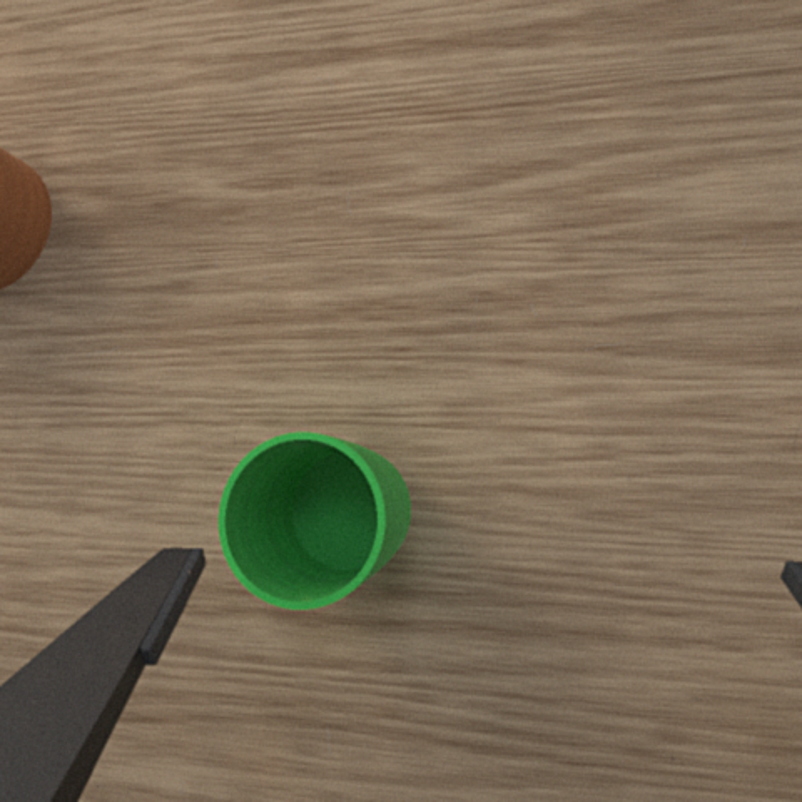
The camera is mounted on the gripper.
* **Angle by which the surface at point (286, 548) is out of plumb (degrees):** 3
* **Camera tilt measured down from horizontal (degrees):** 76
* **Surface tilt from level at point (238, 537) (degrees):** 89
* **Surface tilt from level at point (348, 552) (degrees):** 0
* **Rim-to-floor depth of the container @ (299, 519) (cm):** 4
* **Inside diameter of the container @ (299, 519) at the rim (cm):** 4
